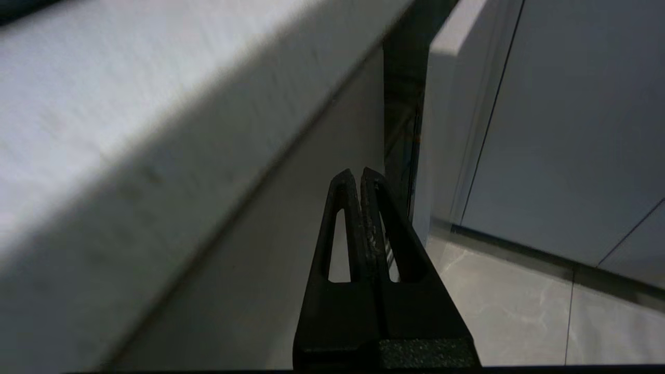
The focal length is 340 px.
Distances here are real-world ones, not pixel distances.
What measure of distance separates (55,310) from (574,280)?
1.11 metres

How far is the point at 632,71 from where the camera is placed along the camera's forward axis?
1.594 feet

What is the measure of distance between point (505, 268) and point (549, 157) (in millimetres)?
408

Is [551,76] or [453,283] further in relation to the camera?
[453,283]

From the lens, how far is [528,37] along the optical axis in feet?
1.71

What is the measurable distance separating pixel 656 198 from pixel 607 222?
0.10m

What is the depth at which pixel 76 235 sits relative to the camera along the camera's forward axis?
0.258 feet

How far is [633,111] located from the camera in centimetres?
52.4

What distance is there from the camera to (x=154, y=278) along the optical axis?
10.2 centimetres

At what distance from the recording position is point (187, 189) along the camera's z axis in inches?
4.13

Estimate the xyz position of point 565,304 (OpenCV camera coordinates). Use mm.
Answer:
(611, 294, 862)

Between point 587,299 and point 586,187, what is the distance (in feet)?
1.25

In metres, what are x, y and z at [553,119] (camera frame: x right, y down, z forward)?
(0.400, -0.129, 0.598)

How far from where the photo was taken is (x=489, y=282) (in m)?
0.92

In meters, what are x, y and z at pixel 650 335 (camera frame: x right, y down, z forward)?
(0.763, 0.343, 0.791)

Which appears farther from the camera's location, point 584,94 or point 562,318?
point 562,318

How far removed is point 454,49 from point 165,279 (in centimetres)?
21.4

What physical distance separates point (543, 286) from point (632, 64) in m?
0.62

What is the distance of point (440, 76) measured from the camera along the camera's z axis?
0.23 metres

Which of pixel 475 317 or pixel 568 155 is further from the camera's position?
pixel 475 317

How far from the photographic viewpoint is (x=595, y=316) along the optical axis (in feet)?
2.74
